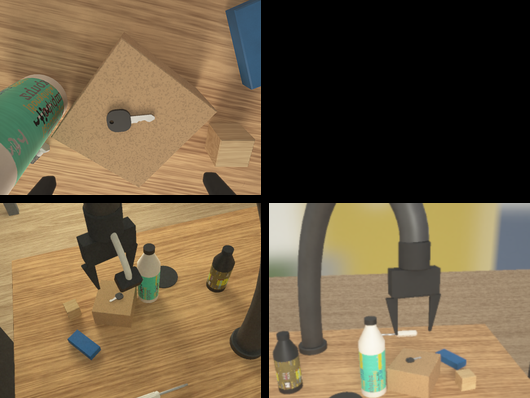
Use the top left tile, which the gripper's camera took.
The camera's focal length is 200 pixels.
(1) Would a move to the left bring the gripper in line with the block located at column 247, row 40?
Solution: No
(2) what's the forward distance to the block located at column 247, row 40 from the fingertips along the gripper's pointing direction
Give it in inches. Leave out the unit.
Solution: 4.5
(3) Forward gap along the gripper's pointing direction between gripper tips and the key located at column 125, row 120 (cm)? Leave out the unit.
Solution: 7.3
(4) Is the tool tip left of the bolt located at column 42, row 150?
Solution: No
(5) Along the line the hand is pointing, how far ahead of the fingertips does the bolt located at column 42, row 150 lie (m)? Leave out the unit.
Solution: 0.132
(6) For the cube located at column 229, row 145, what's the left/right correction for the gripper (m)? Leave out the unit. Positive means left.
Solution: -0.113
